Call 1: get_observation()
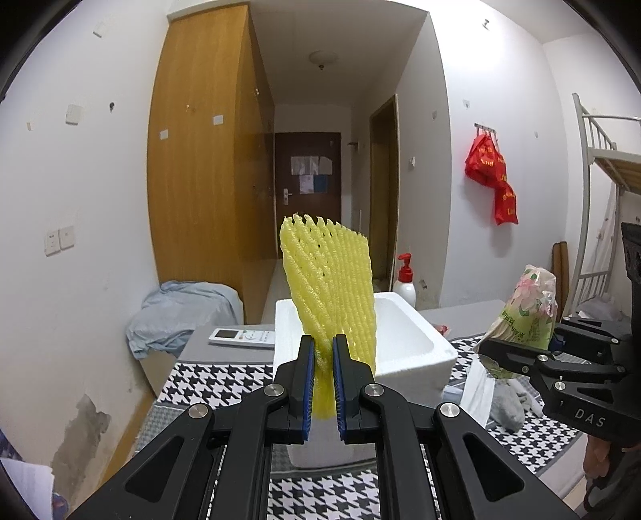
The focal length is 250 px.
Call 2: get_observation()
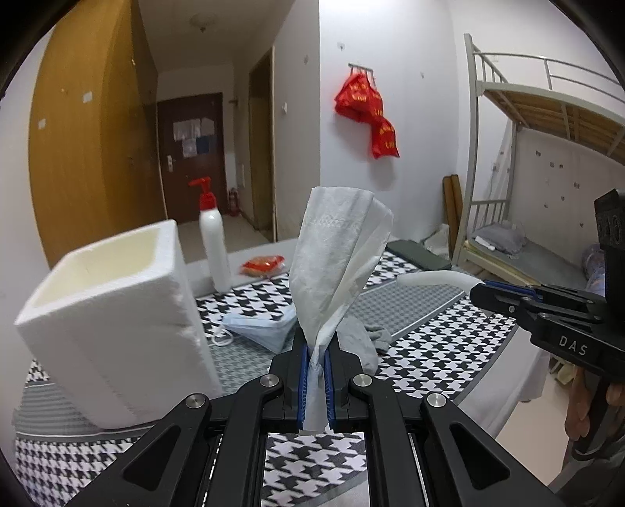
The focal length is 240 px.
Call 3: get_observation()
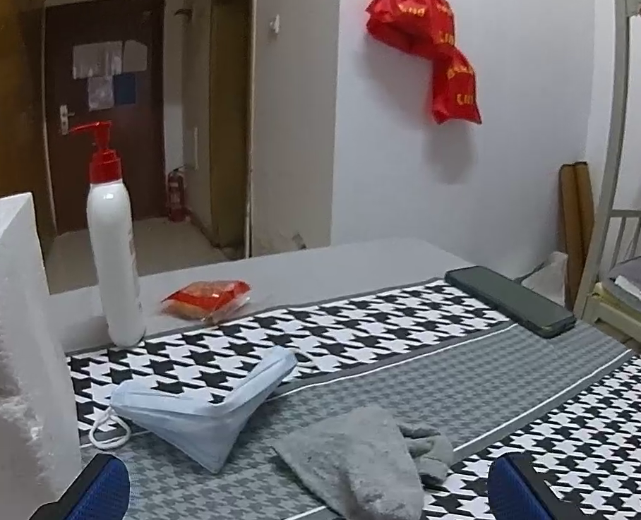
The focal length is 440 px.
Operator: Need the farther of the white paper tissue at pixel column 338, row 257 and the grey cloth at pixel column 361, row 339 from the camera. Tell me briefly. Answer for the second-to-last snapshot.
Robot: The grey cloth.
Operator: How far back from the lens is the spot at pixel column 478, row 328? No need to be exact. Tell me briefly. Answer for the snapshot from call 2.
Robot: Estimated at 1 foot.
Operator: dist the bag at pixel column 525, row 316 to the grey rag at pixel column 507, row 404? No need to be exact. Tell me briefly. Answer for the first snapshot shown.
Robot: Around 1 foot, point to point.
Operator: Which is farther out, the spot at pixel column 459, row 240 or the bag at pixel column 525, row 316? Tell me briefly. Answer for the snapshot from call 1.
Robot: The spot at pixel column 459, row 240.
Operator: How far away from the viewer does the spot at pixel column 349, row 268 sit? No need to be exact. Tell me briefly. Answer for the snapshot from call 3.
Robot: That's 2 feet.
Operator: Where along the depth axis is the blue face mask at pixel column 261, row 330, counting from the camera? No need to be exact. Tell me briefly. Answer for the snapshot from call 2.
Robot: Roughly 1 foot.
